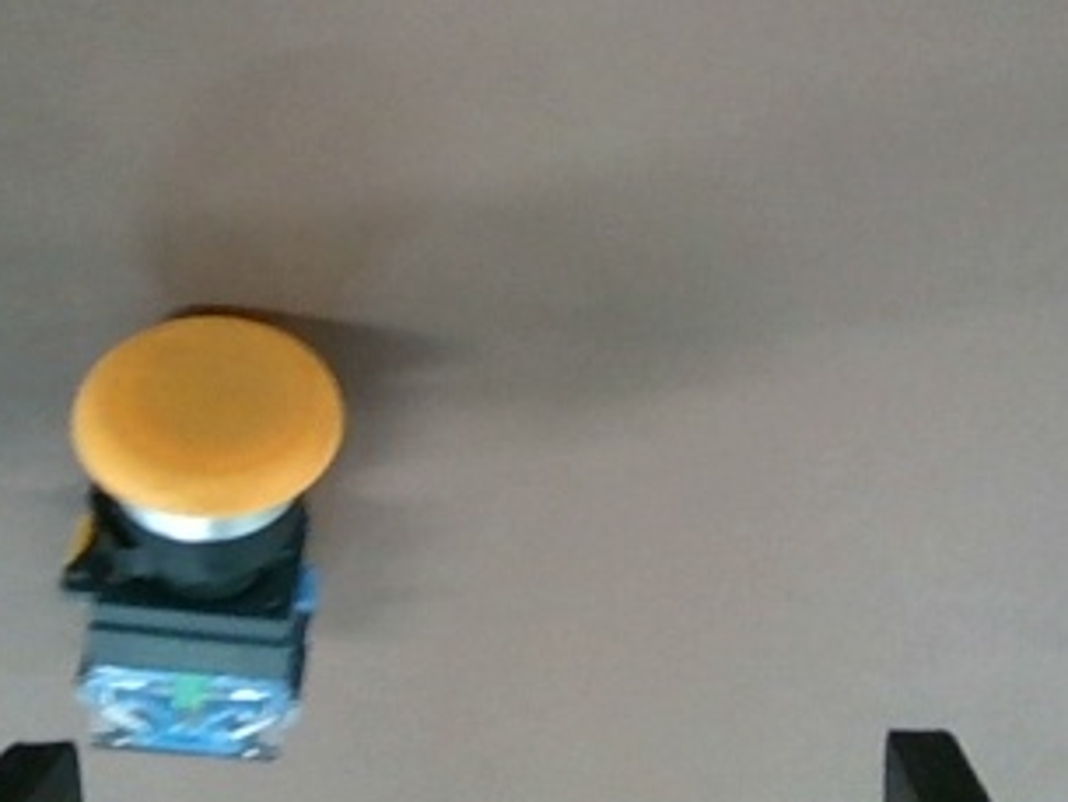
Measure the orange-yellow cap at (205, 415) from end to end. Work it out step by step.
True span ≈ 3.9 cm
Edge pixels: (71, 415), (341, 415)
Apparent span = 341 − 71 = 270 px
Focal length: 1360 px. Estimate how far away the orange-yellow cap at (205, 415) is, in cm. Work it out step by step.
Distance = focal length × true span ÷ apparent span = 1360 × 3.9 ÷ 270 = 19.6 cm
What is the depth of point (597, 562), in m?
0.255
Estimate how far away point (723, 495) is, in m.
0.246
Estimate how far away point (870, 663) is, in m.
0.277
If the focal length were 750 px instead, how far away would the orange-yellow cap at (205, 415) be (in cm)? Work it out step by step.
Distance = focal length × true span ÷ apparent span = 750 × 3.9 ÷ 270 = 10.8 cm
